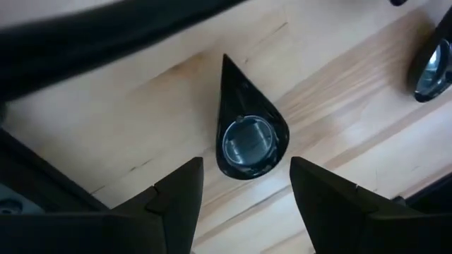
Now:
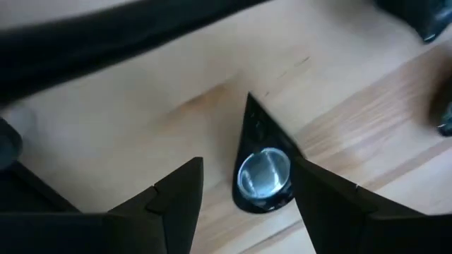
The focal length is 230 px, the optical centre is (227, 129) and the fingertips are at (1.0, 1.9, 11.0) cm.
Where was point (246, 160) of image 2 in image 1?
[229, 128]
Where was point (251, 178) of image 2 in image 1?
[235, 145]
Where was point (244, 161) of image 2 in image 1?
[227, 129]
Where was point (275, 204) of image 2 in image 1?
[259, 170]
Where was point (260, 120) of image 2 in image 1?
[240, 87]
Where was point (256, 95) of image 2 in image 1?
[235, 62]
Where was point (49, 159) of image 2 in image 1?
[34, 128]
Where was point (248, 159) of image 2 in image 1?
[230, 127]
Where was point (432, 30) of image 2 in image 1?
out of view
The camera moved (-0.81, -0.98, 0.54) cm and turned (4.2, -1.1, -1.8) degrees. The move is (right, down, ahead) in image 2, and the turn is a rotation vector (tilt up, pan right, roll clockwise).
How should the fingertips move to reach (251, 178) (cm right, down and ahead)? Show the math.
Same point in image 1: (235, 145)
Lens distortion: small
With the camera's turn undone = (235, 145) rotated by (-4.2, 1.1, 1.8) degrees = (239, 162)
Disparity in y = 162 - 178 = -16 px
Pixels from centre = 162 - 129 = 33 px
Depth = (focal length * move down - pixels from centre * move ahead) / disparity = (230 * (-0.98) - 33 * 0.54) / (-16) = (-225.4 - 17.82) / (-16) = -243.22 / (-16) = 15.2 cm
Right of the camera = (x - centre x) * depth / focal length = (251 - 227) * 15.2 / 230 = 1.6 cm
Down from the camera = (y - centre y) * depth / focal length = (178 - 129) * 15.2 / 230 = 3.2 cm
From the fingertips = (right, down, depth) - fingertips = (1.6, 3.2, 15.2) - (1.0, 1.9, 11.0) = (0.6, 1.3, 4.2) cm
Between the fingers? no
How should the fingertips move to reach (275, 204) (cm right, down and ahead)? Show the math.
Same point in image 1: (259, 170)
Lens distortion: small
With the camera's turn undone = (259, 170) rotated by (-4.2, 1.1, 1.8) degrees = (262, 189)
Disparity in y = 189 - 204 = -15 px
Pixels from centre = 189 - 129 = 60 px
Depth = (focal length * move down - pixels from centre * move ahead) / disparity = (230 * (-0.98) - 60 * 0.54) / (-15) = (-225.4 - 32.4) / (-15) = -257.8 / (-15) = 17.2 cm
Right of the camera = (x - centre x) * depth / focal length = (275 - 227) * 17.2 / 230 = 3.6 cm
Down from the camera = (y - centre y) * depth / focal length = (204 - 129) * 17.2 / 230 = 5.6 cm
From the fingertips = (right, down, depth) - fingertips = (3.6, 5.6, 17.2) - (1.0, 1.9, 11.0) = (2.6, 3.7, 6.2) cm
Between the fingers? no
